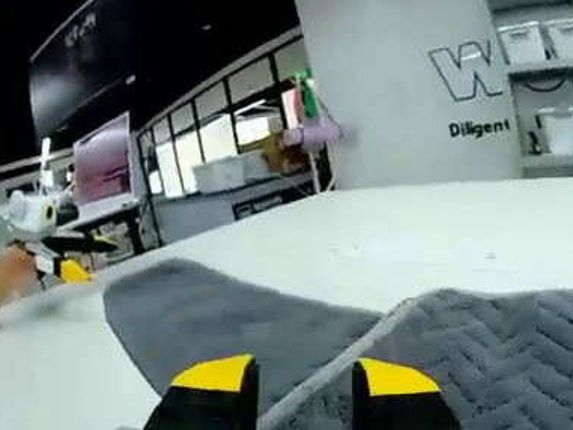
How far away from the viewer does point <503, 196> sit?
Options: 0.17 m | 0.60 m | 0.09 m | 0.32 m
0.60 m
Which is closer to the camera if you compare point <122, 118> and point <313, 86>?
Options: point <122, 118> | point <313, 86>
point <122, 118>
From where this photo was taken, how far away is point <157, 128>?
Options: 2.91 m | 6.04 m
6.04 m
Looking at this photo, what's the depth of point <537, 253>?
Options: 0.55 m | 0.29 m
0.29 m
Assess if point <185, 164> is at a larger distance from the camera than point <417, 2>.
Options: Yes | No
Yes
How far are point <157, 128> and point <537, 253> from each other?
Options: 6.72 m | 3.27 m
6.72 m
